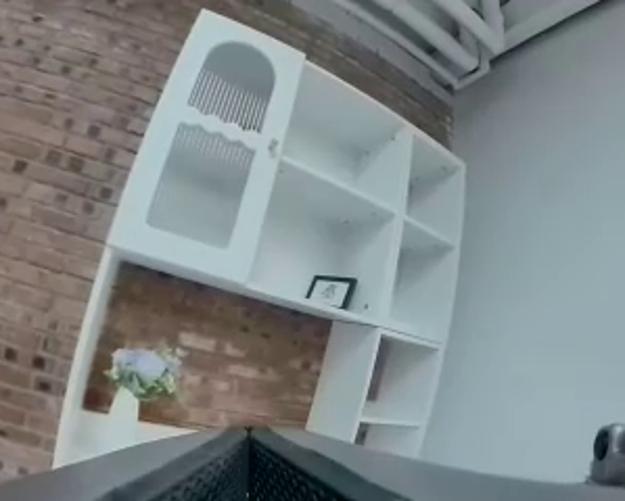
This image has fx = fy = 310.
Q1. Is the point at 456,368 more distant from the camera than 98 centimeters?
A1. yes

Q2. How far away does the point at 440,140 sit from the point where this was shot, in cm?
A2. 160.0 centimeters

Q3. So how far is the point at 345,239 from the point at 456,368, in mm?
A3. 742 millimeters

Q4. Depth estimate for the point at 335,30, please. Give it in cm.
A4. 134.1 centimeters

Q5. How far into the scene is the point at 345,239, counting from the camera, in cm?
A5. 107.4 centimeters

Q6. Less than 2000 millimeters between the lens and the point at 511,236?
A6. yes

